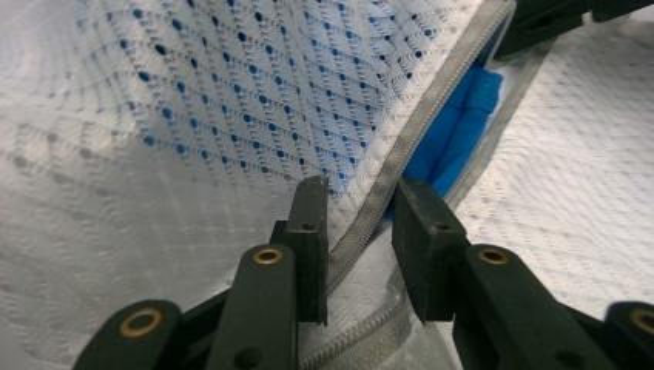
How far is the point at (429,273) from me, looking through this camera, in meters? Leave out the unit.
0.075

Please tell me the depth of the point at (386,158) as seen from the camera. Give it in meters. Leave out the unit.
0.102

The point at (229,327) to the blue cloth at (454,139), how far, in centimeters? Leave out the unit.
10.1

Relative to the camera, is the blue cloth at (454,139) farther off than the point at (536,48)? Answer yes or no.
No.

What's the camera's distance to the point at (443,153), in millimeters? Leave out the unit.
123

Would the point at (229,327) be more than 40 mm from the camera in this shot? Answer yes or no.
Yes.

